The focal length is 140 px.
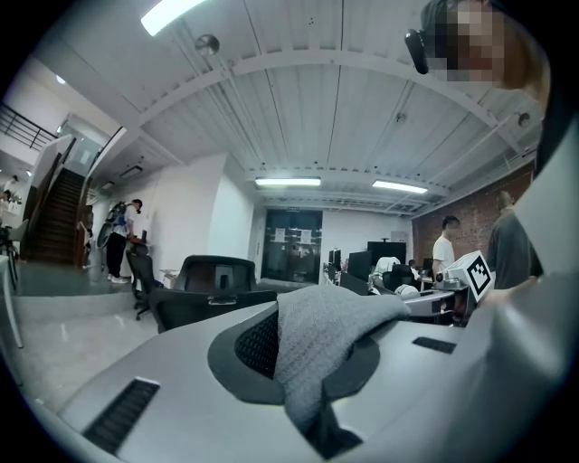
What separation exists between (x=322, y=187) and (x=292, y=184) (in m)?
0.774

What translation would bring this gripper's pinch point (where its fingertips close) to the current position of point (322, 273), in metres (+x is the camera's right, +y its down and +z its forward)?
(1.078, 1.232, 4.061)

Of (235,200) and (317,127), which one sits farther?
(235,200)

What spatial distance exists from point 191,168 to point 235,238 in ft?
5.625

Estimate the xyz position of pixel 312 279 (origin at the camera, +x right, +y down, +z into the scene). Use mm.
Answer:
(776, 1498, 4204)

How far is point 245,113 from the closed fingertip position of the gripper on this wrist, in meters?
2.221

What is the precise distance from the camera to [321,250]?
425.7 centimetres

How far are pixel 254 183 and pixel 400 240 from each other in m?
4.944

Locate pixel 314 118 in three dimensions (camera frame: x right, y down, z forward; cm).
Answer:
(35.0, -153.8, 150.4)

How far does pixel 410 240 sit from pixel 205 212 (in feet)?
19.092

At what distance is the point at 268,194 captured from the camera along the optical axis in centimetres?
381.6

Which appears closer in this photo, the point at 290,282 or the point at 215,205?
the point at 215,205

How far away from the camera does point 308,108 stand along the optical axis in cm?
135.0

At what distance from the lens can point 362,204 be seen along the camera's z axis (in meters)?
3.892

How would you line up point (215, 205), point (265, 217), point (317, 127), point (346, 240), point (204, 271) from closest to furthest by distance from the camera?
point (204, 271)
point (317, 127)
point (215, 205)
point (346, 240)
point (265, 217)

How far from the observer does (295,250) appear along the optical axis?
442.3 cm

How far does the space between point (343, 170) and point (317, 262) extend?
2.819 m

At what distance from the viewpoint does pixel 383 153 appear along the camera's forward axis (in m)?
1.881

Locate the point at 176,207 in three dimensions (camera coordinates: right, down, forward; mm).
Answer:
(-2114, -489, 2156)

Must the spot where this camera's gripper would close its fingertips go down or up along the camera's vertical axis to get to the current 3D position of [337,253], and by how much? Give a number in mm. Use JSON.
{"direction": "down", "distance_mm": 297}

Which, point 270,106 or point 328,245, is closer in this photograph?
point 270,106

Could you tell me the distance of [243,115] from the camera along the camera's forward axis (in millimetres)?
1477

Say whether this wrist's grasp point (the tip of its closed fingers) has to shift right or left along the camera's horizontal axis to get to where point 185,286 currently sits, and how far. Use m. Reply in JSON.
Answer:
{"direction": "left", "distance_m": 0.407}

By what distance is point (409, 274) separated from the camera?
152.2 cm

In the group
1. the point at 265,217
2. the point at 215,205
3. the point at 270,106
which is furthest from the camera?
the point at 265,217

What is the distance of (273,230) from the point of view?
4626 millimetres

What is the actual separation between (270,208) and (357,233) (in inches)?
121.56
